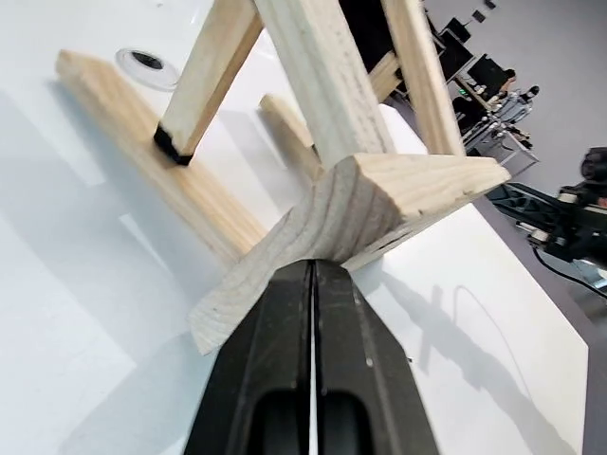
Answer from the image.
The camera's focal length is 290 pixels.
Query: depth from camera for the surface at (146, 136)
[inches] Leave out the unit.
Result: 8
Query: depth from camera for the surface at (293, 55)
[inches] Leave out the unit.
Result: 4
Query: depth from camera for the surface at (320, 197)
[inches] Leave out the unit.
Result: 4
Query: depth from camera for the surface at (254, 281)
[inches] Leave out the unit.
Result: 5
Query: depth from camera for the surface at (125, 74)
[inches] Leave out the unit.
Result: 10
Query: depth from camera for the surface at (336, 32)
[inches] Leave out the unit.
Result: 5
